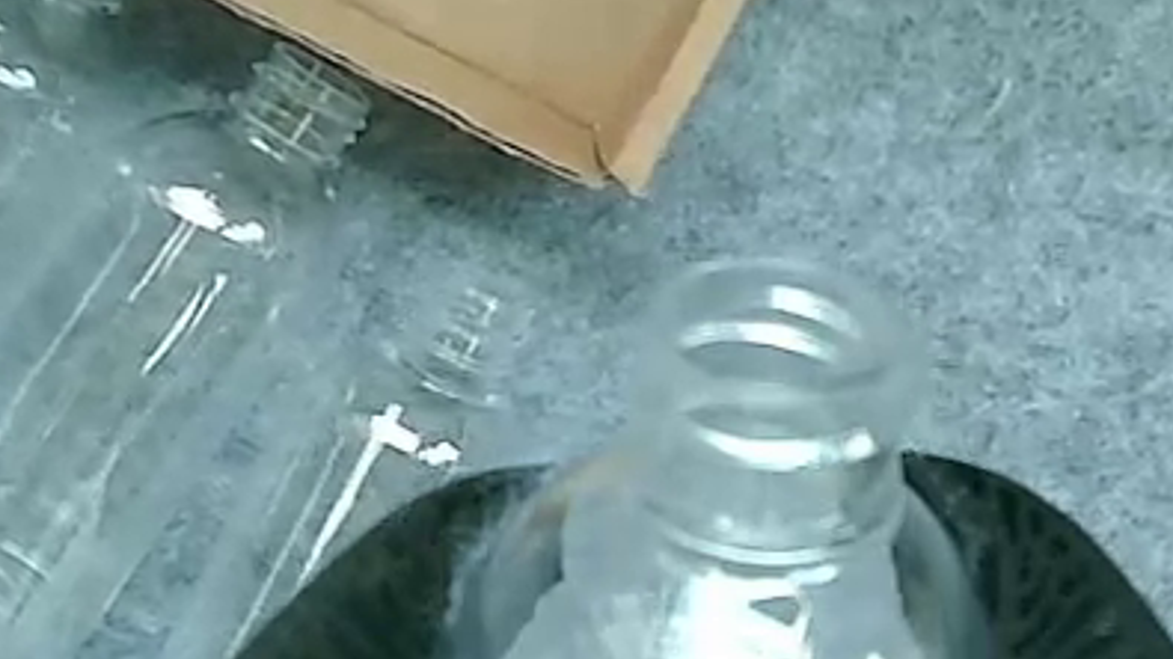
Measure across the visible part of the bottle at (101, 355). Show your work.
Physical size ≈ 4.3 cm
Edges: (18, 302), (225, 436)
Size in pixels = √((225 − 18)² + (436 − 302)²) = 247 px
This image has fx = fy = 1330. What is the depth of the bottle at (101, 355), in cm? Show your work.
Distance = focal length × physical size ÷ size in pixels = 1330 × 4.3 ÷ 247 = 23.2 cm
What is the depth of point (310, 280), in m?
0.242
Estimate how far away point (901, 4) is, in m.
0.238
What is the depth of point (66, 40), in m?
0.233
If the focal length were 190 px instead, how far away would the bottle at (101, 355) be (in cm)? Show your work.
Distance = focal length × physical size ÷ size in pixels = 190 × 4.3 ÷ 247 = 3.3 cm
